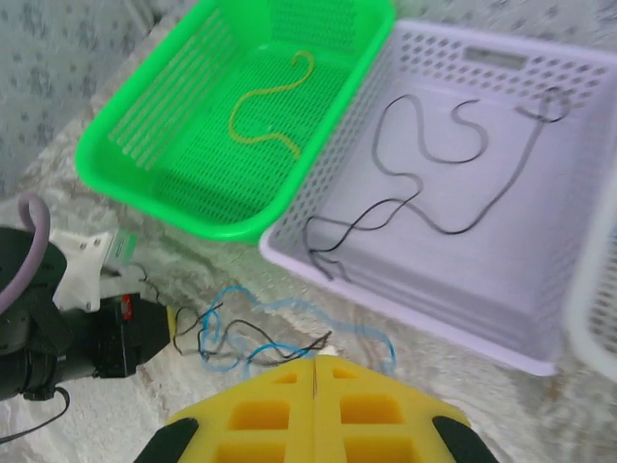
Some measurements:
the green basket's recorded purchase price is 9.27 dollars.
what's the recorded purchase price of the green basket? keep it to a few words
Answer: 9.27 dollars
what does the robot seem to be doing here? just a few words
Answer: sorting cables into baskets
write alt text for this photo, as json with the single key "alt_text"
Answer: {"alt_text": "a robot's wrist view of plastic baskets and a tangle of thin cords on a marbled surface, with another robot arm at the left"}
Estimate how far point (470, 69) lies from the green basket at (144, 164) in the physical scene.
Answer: Point (470, 69) lies at a distance from the green basket at (144, 164) of about 0.423 m.
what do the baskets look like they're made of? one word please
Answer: plastic
